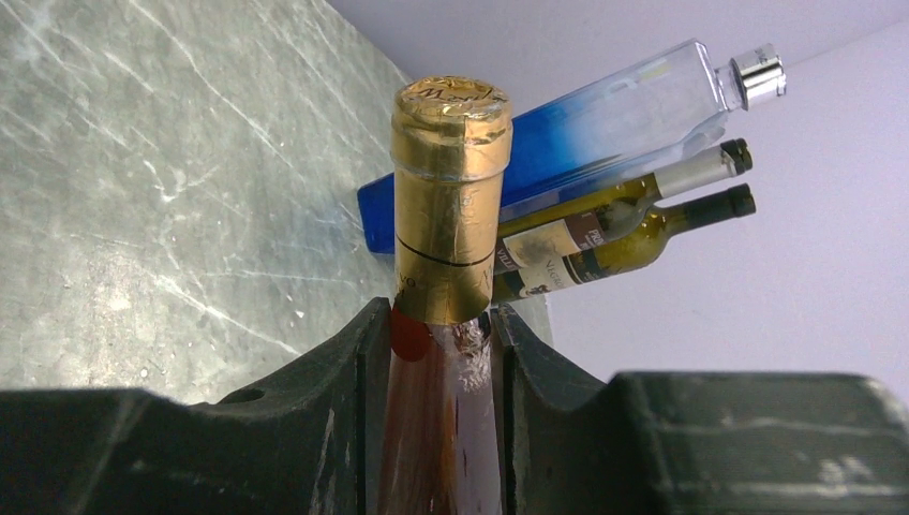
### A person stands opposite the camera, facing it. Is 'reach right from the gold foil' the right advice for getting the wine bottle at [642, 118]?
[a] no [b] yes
[a] no

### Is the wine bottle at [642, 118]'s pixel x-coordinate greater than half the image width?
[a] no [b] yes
[b] yes

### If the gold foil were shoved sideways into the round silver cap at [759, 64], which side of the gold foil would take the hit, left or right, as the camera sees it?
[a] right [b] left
[a] right

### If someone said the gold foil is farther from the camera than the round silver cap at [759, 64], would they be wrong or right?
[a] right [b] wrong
[b] wrong

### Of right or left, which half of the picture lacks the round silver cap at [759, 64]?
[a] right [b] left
[b] left

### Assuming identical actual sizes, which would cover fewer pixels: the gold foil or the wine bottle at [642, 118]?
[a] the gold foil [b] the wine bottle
[b] the wine bottle

